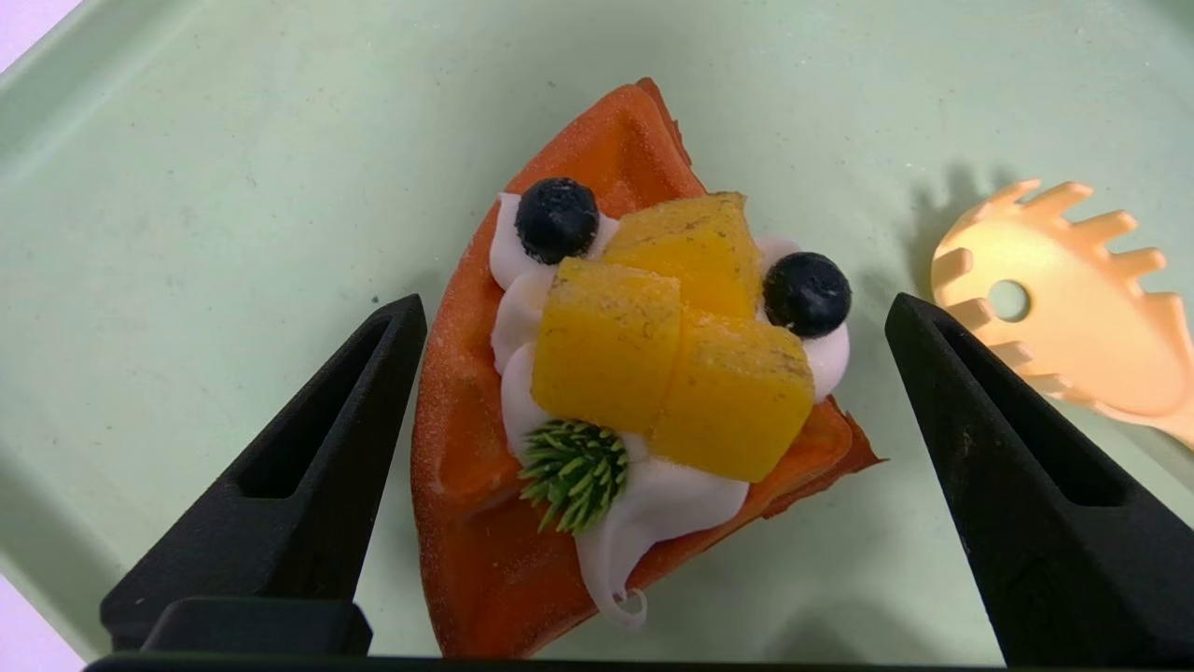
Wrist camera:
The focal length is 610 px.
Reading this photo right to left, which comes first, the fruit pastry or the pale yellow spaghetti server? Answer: the pale yellow spaghetti server
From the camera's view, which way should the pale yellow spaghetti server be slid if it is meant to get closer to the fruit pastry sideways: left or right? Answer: left
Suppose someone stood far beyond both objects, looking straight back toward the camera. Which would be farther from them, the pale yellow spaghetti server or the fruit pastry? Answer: the fruit pastry
